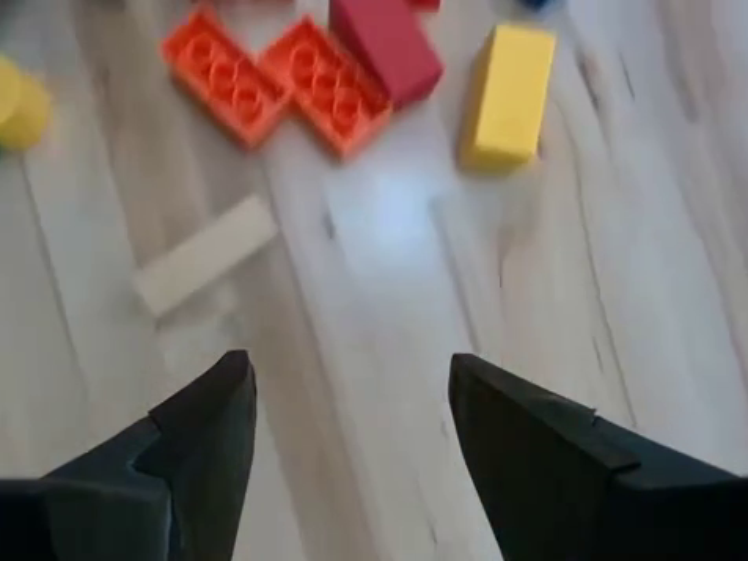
In photo terms, if a rope tied to the tan block seen at (203,255) is pulled leftwards, does the tan block seen at (203,255) move toward the centre or away from the centre? away from the centre
Scanning the gripper right-to-left across the camera view, does it line up with the tan block seen at (203,255) before or after crossing where it is now? after
After spinning the image half a turn, is the yellow block seen at (509,95) on the left-hand side? yes
Would it be wrong to say the gripper is to the left of the yellow block seen at (509,95) in the wrist camera image? no
